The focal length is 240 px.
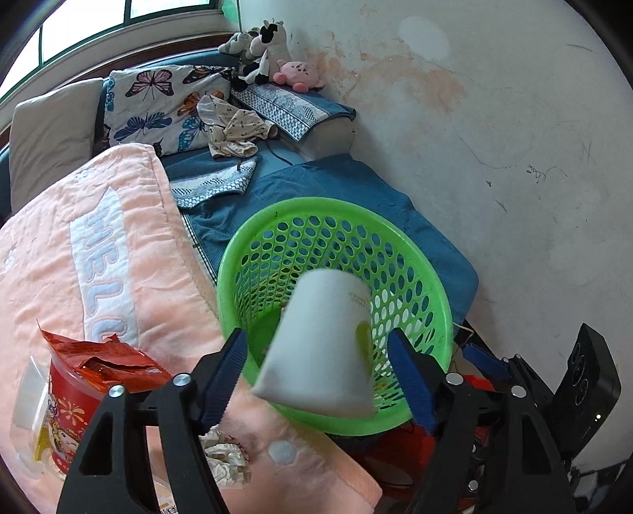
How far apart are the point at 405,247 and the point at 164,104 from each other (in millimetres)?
1041

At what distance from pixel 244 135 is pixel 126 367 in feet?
3.03

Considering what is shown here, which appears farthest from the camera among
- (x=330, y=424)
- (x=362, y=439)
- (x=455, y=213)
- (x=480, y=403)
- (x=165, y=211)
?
(x=455, y=213)

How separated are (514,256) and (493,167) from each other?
30.3 centimetres

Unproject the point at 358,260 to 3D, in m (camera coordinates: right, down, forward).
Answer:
(0.065, -0.013, 0.367)

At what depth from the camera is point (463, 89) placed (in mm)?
481

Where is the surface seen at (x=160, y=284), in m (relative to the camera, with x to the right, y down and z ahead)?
(-0.155, 0.015, 0.208)

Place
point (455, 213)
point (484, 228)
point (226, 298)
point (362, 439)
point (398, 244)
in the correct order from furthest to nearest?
point (455, 213) → point (484, 228) → point (362, 439) → point (398, 244) → point (226, 298)

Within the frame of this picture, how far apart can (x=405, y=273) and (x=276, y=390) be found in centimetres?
26.2

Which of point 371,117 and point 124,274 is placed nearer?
point 124,274

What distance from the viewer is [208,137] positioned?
780 millimetres

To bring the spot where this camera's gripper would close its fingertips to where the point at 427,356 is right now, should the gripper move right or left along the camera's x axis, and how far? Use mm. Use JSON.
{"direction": "right", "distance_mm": 46}

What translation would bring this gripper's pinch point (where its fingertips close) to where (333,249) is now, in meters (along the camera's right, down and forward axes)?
(0.026, -0.063, 0.231)

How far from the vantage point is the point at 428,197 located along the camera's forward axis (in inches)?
31.00

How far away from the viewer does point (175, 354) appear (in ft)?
0.59

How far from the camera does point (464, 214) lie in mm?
707

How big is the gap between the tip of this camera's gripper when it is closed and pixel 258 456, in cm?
13.0

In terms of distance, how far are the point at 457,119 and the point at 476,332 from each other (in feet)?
2.74

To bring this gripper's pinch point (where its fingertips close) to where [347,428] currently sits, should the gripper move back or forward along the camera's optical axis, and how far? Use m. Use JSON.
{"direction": "forward", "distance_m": 0.033}

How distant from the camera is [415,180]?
792 mm

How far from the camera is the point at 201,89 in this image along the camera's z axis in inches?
29.39

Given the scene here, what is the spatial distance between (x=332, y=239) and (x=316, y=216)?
50 mm

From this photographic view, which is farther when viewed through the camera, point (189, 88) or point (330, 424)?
point (189, 88)

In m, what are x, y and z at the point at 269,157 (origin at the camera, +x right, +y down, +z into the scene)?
(-0.171, -0.410, 0.828)

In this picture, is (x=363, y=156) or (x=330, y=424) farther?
(x=363, y=156)

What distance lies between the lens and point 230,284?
0.20 m

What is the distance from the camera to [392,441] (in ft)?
1.40
